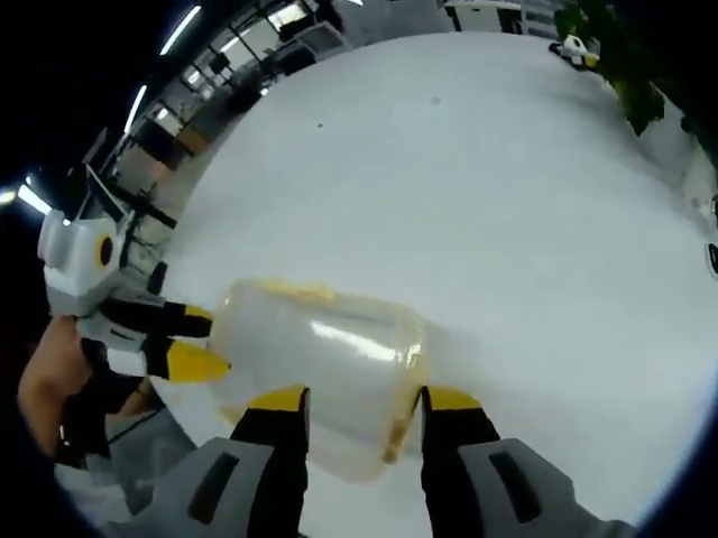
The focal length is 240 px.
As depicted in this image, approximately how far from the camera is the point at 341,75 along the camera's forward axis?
0.468m

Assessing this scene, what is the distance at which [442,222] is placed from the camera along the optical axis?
211mm

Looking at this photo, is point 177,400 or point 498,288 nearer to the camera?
point 498,288

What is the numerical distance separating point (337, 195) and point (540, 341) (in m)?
0.263

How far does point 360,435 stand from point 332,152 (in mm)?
355

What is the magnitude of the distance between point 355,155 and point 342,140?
5.4 cm

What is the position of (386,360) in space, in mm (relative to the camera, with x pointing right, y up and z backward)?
(19, -69, -186)

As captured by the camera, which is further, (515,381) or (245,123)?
(245,123)

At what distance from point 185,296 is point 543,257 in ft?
1.763

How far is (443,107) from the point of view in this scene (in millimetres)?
271

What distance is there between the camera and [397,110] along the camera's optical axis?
0.997ft

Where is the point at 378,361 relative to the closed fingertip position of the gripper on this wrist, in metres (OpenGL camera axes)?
(0.002, -0.015, -0.060)

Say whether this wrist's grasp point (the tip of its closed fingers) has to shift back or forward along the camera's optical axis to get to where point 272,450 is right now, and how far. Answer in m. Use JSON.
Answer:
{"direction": "back", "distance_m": 0.077}

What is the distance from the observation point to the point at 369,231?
0.239m

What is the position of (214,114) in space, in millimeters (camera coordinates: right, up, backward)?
(-2905, 3169, -3172)

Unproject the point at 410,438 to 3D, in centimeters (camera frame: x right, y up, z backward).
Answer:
(3.8, -13.0, -15.5)

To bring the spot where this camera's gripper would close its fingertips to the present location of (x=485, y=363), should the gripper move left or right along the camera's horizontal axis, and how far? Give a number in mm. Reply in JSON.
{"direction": "right", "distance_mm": 82}

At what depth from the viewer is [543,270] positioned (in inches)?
6.20

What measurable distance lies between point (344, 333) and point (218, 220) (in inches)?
14.52

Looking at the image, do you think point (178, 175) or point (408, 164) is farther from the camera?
point (178, 175)

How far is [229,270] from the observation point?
12.53 inches

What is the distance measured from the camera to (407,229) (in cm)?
22.3

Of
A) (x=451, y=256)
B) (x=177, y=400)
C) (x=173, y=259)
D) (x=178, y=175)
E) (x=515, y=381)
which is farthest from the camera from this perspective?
(x=178, y=175)

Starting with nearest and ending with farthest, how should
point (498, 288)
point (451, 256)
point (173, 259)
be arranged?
point (498, 288) → point (451, 256) → point (173, 259)

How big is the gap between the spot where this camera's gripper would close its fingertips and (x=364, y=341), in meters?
0.072

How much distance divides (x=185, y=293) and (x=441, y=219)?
452mm

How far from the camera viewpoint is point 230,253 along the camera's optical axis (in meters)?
0.333
